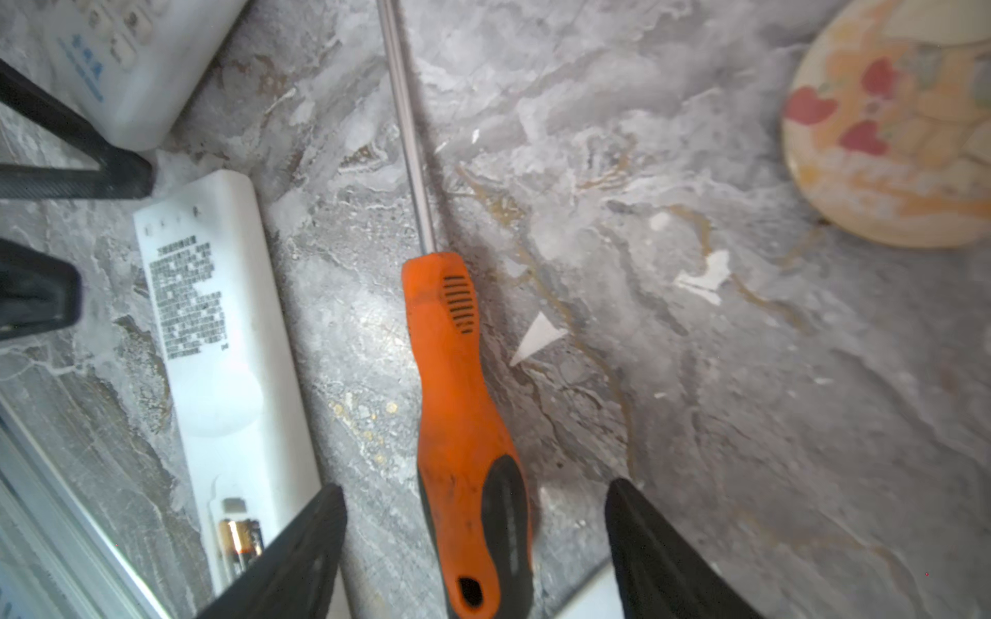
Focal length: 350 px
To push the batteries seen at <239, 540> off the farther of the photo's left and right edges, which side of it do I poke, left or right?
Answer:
left
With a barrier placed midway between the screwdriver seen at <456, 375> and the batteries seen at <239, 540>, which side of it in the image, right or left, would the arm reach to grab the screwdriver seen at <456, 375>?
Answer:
right
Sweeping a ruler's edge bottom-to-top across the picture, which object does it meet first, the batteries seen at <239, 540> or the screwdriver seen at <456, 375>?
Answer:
the batteries
